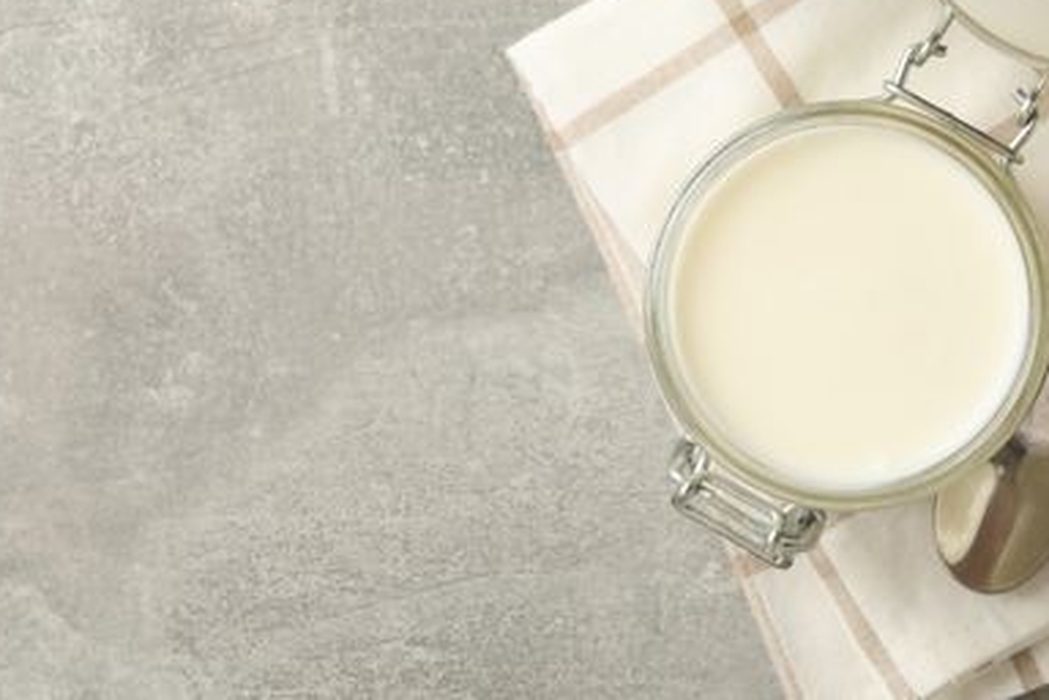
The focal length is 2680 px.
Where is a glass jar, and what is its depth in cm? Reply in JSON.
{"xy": [744, 460], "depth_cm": 61.8}
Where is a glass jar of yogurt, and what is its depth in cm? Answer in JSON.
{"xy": [842, 318], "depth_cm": 61.6}
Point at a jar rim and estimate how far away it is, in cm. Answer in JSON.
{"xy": [1033, 291], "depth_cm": 61.0}
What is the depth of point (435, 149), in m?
0.685
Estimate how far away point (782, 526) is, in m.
0.631
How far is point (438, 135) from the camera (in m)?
0.684
